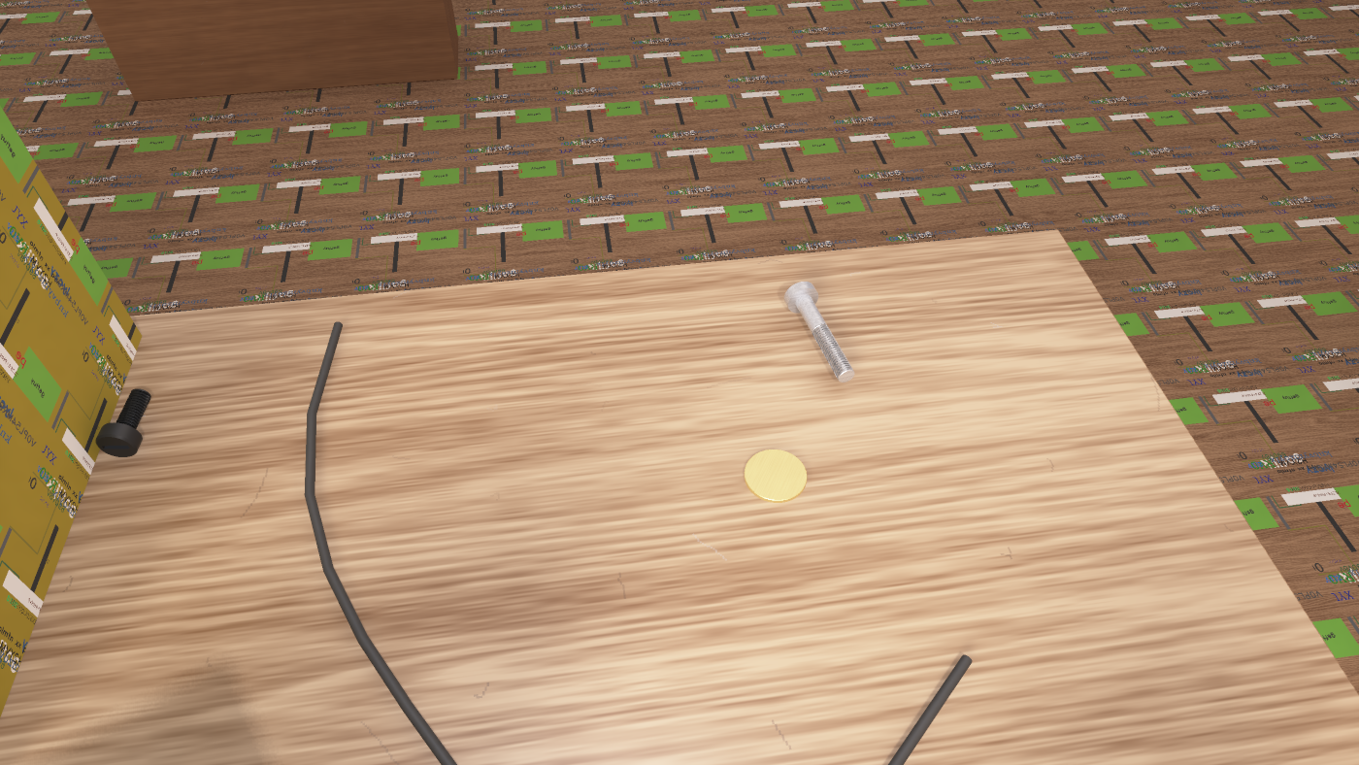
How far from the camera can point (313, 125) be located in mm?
1853

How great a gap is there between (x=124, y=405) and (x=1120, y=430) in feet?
1.358

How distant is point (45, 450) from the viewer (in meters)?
0.340

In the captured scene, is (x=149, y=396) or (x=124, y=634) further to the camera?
(x=149, y=396)

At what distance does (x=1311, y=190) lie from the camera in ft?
5.715

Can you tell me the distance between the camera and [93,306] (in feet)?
1.250

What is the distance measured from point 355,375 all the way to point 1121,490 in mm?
324

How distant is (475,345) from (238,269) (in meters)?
1.338

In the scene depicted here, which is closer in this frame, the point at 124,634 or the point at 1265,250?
the point at 124,634

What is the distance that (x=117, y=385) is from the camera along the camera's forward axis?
0.395 metres

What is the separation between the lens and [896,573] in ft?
1.128

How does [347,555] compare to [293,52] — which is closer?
[347,555]

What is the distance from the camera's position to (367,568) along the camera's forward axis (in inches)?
13.52

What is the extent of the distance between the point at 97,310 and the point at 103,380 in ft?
0.095

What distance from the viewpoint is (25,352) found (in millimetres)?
334

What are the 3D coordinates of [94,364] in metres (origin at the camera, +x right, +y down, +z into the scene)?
(-0.239, -0.007, 0.378)

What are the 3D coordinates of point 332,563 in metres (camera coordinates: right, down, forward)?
(-0.128, 0.067, 0.342)

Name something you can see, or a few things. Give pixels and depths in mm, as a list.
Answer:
- bolt [818,327]: 413 mm
